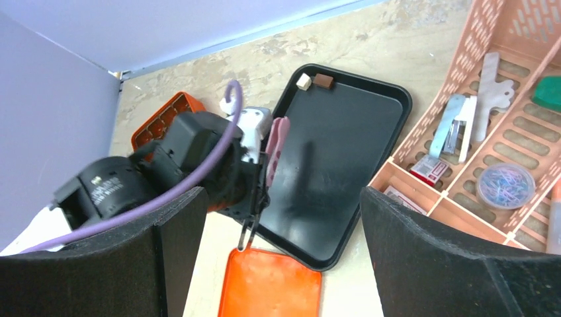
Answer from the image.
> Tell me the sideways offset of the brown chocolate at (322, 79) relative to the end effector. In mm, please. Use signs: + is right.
+72
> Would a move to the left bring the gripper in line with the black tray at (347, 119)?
Nope.
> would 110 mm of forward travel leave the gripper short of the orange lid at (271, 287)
Nope.
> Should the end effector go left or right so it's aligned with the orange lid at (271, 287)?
left
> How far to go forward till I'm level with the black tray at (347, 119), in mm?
316
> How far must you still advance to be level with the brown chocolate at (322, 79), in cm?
39.2
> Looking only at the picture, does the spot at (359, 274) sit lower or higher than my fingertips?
Lower.
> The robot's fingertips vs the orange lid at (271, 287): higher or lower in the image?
Higher.
